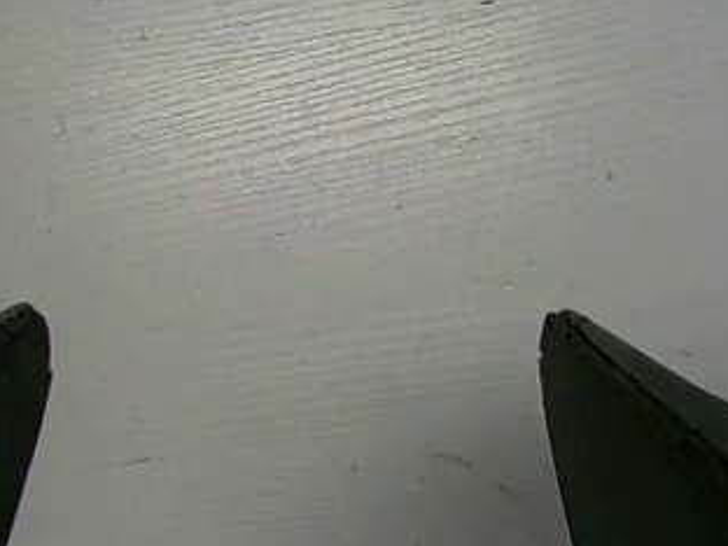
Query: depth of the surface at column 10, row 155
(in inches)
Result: 13.6
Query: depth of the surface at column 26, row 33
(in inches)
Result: 13.4
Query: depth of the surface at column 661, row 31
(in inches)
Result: 12.3
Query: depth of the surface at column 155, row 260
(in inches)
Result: 13.4
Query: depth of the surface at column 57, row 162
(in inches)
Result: 13.5
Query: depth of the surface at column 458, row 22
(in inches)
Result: 12.6
